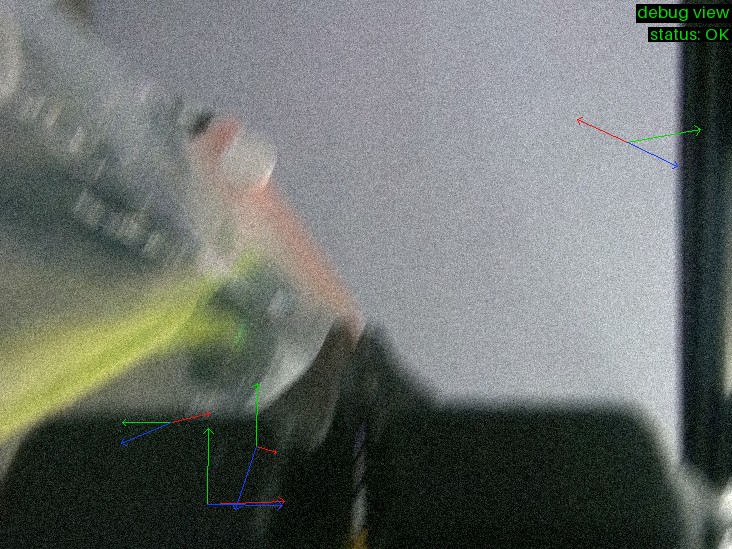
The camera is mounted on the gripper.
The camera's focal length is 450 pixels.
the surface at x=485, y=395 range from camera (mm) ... 853
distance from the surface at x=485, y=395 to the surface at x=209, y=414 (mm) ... 879
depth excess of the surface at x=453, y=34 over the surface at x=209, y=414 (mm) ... 685
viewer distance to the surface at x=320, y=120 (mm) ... 747
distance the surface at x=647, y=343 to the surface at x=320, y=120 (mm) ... 721
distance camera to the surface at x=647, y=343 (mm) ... 833
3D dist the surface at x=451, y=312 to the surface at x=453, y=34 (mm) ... 466
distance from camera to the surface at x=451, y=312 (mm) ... 816
